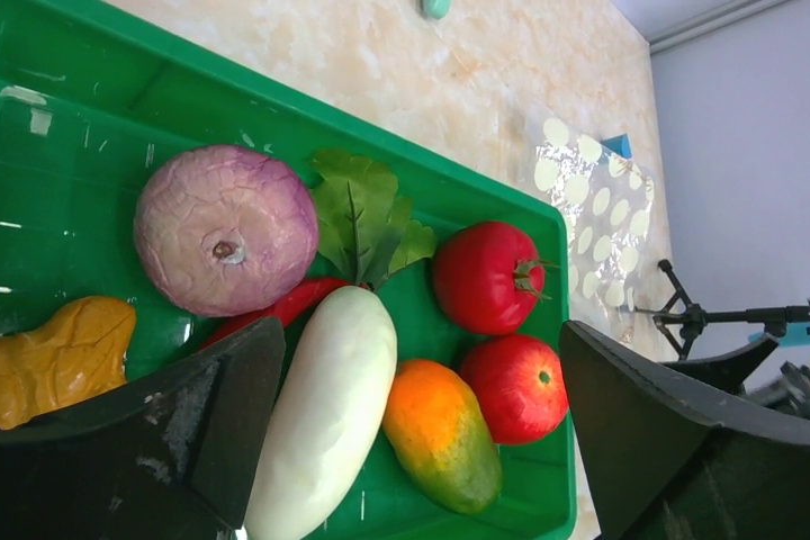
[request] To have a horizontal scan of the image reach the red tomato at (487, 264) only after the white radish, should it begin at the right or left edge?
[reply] Left.
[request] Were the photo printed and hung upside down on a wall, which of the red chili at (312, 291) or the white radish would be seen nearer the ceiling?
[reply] The white radish.
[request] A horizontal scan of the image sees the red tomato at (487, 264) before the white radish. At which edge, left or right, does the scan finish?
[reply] Left.
